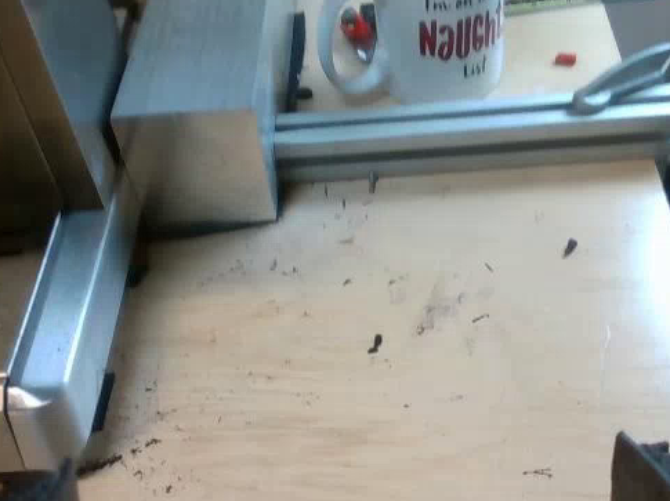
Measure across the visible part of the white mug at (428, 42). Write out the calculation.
Actual span ≈ 11.5 cm
Edges: (318, 42), (503, 42)
Span in the image = 503 − 318 = 185 px
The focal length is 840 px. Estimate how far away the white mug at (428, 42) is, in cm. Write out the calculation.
Distance = focal length × actual span / span in the image = 840 × 11.5 / 185 = 52.2 cm
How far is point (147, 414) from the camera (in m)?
0.414
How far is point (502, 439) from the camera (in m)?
0.380
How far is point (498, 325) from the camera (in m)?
0.424
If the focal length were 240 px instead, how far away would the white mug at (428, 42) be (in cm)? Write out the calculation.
Distance = focal length × actual span / span in the image = 240 × 11.5 / 185 = 14.9 cm
